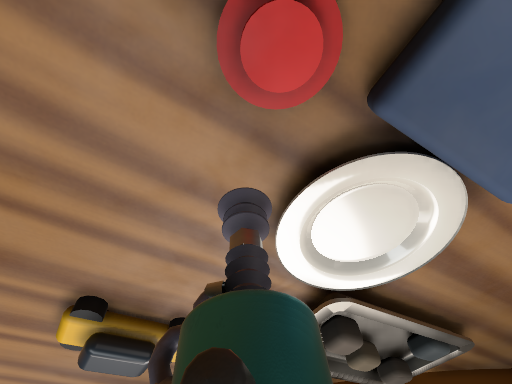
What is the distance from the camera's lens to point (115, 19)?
12.6 cm

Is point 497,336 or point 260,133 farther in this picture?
point 497,336

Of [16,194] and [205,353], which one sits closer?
[205,353]

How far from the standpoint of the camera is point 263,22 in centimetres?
11.7

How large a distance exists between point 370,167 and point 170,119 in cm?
12.3

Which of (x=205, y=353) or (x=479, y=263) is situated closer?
(x=205, y=353)

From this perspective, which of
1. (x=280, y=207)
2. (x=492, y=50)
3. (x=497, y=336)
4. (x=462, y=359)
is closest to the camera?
(x=492, y=50)

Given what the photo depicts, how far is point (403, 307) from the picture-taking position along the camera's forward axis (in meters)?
0.296

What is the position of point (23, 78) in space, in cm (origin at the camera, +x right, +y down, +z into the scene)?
(-11.9, -5.8, 13.8)

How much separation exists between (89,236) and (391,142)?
0.738ft

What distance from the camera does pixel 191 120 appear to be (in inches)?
6.17

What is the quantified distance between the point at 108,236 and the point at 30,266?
7.8 centimetres

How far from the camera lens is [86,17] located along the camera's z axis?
0.409 ft

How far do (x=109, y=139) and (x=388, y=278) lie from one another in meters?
0.243

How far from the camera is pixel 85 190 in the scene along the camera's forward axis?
181mm

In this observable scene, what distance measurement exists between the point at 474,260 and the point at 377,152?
6.71 inches

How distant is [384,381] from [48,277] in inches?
15.79

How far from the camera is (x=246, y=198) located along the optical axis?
11.6 cm

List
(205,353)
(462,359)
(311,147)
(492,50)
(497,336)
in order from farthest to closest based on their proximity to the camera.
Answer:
1. (462,359)
2. (497,336)
3. (311,147)
4. (492,50)
5. (205,353)

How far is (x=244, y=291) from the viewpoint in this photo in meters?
0.069

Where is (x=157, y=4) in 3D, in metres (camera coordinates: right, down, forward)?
(-0.045, -0.085, 0.123)

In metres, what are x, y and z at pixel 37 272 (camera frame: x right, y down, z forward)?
(-0.183, 0.067, 0.227)

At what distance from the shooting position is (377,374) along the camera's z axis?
1.235ft
